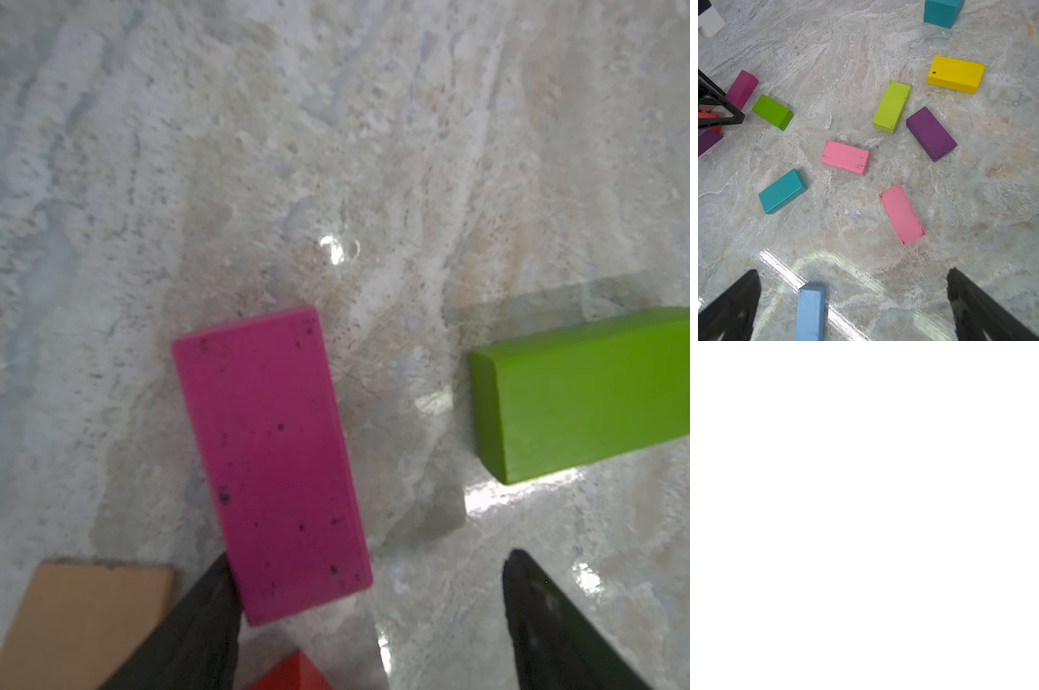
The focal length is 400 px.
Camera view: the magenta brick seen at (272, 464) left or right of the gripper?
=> Left.
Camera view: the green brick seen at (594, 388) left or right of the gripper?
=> Right.
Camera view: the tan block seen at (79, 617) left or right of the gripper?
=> Left.
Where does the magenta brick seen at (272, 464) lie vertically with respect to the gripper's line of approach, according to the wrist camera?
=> 0.031 m up.
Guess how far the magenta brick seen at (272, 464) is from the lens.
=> 0.080 m.
